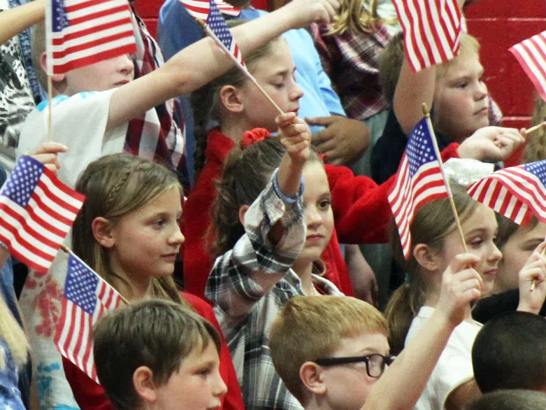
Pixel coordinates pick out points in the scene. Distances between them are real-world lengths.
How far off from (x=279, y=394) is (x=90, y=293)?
0.96 m

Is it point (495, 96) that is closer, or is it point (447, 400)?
point (447, 400)

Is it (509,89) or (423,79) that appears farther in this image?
(509,89)

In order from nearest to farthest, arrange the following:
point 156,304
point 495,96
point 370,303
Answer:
point 156,304
point 370,303
point 495,96

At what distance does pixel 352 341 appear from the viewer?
9111 mm

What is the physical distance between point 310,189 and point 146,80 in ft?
1.65

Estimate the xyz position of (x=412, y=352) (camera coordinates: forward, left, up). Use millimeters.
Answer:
(8348, -287, -305)

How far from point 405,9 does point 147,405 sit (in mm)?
2517

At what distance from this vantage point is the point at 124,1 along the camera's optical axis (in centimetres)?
974

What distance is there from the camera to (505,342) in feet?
29.5

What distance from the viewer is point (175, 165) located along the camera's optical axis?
36.0 feet

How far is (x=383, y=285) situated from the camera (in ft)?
38.5

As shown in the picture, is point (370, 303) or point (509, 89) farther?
point (509, 89)

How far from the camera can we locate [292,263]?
972 cm

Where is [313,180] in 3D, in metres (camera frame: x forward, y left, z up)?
(10.03, -0.10, 0.06)

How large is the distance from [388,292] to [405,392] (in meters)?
3.37

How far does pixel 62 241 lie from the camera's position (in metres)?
8.40

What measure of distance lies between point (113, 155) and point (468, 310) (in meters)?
1.47

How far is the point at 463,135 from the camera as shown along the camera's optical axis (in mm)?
11697

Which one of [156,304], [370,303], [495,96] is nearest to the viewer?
[156,304]

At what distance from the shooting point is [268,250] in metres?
9.59

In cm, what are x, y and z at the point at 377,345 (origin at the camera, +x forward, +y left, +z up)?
(915, -24, -32)

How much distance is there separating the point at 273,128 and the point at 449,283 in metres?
2.87
